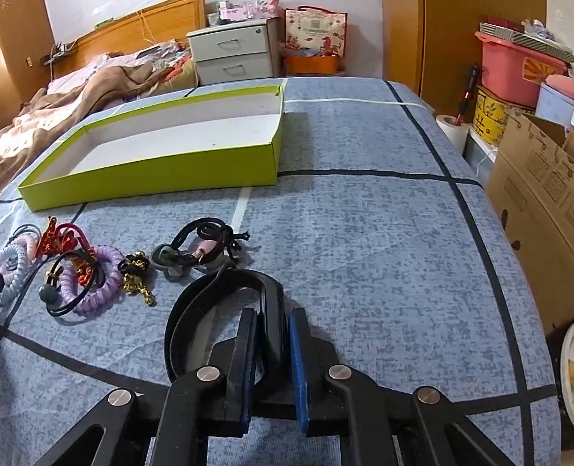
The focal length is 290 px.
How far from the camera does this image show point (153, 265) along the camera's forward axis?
146 millimetres

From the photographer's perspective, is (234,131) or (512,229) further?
(512,229)

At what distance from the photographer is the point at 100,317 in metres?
0.133

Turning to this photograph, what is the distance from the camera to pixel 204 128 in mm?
293

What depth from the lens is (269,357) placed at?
0.100 m

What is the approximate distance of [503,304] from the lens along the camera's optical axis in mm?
120

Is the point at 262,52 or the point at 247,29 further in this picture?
the point at 262,52

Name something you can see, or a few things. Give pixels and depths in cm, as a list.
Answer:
- black headband [224, 301]: 13.8 cm

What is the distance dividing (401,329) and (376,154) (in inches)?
6.01

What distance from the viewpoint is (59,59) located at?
56.10 inches

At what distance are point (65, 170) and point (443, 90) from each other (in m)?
1.127

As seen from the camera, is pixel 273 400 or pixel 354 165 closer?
pixel 273 400

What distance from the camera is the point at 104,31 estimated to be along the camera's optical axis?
1354mm

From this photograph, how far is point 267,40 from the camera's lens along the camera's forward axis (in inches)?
44.19

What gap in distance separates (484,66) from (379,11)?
0.928 meters

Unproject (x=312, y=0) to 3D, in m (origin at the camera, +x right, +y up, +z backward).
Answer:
(0.171, 1.364, -1.282)

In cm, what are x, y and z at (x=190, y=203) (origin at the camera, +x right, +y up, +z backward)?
(-6.9, 2.1, -19.9)

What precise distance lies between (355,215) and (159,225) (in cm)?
13.0
